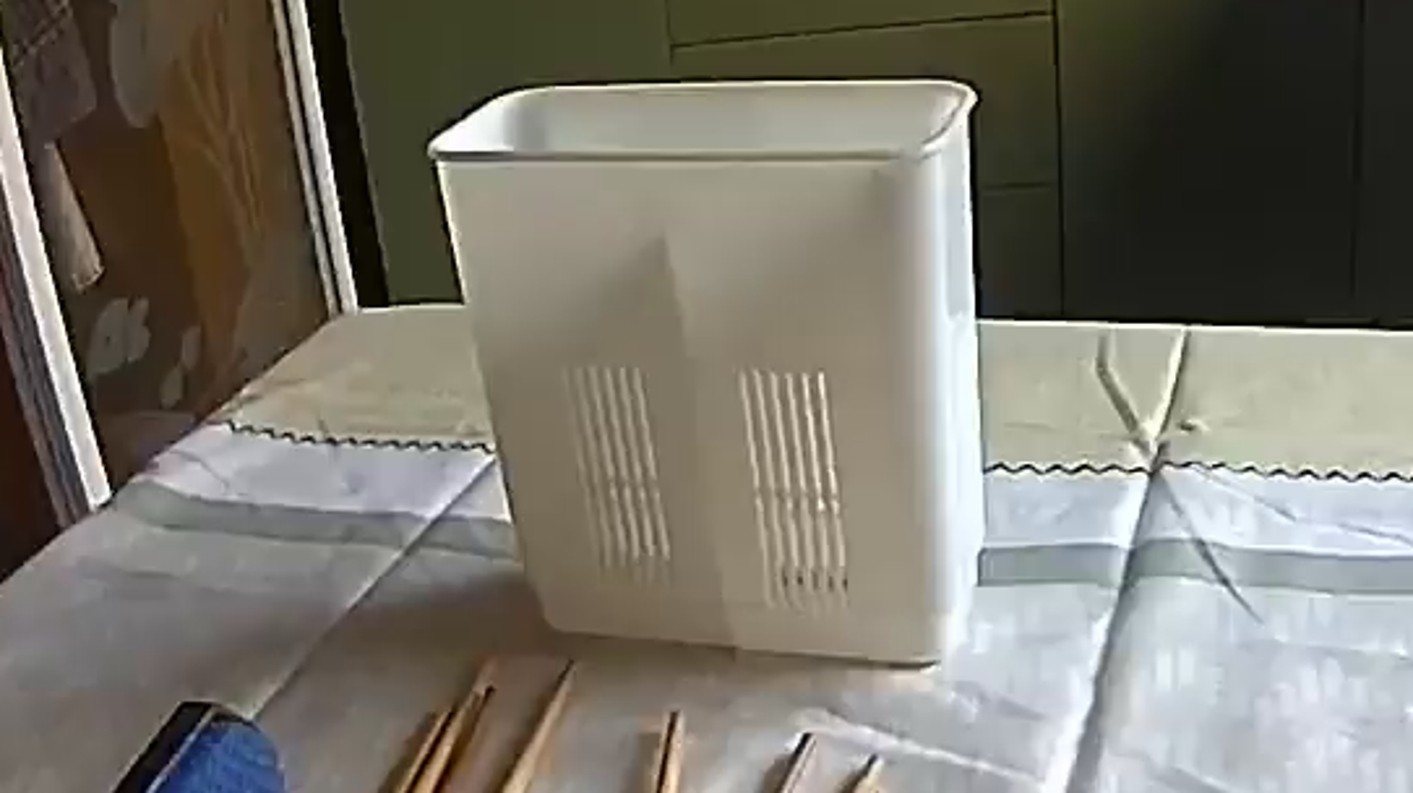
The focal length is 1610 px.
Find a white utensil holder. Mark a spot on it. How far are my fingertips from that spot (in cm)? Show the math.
Where the fingertips would meet: at (932, 728), depth ≈ 12.9 cm
White utensil holder: at (720, 288), depth ≈ 41.4 cm
Forward = object depth - fingertip depth = 41.4 - 12.9 = 28.5 cm
Right of the fingertips ≈ -5.2 cm
Down from the fingertips ≈ -3.6 cm
Straight-line distance = √(forward² + right² + down²) = √(28.5² + (-5.2)² + (-3.6)²) = 29.2 cm
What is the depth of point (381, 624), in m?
0.487
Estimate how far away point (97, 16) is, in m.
1.182
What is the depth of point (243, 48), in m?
1.582
